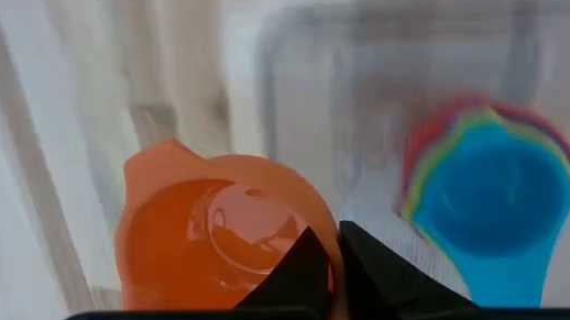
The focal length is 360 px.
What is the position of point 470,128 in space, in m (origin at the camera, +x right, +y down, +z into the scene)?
(0.089, -0.015, 0.167)

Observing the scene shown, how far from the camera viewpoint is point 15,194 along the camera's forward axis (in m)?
0.339

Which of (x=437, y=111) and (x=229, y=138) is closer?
(x=437, y=111)

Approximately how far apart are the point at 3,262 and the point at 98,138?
0.680ft

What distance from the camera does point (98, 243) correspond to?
337 millimetres

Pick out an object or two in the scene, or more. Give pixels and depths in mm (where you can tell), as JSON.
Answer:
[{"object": "orange measuring cup", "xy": [214, 239]}, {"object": "basket", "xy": [296, 41], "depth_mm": 234}]

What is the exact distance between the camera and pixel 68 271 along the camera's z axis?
0.361 meters

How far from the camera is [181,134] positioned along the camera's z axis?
278 millimetres

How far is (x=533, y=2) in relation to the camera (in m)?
0.197

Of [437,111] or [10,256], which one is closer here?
[437,111]

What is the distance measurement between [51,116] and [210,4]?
0.553 ft

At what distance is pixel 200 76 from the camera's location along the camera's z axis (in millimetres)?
258

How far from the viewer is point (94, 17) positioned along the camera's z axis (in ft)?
0.856

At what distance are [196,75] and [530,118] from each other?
8.76 inches

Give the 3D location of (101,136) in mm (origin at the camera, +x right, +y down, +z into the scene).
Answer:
(-148, -18, 295)

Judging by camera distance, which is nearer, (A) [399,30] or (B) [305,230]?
(B) [305,230]

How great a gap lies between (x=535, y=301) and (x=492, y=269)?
0.032 meters

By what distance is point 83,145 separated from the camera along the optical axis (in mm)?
302
